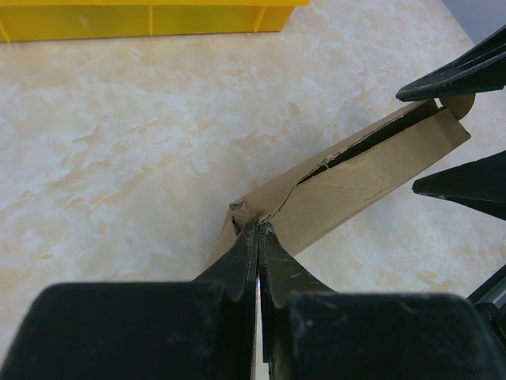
If this image were projected onto a see-through screen, is the cardboard at x=329, y=188 on the left or right for viewers behind the screen?
(1) left (2) right
Answer: 1
To move the yellow tray at x=27, y=20 to the centre of the picture, should it be slid right or left?
(1) left (2) right
Answer: 2
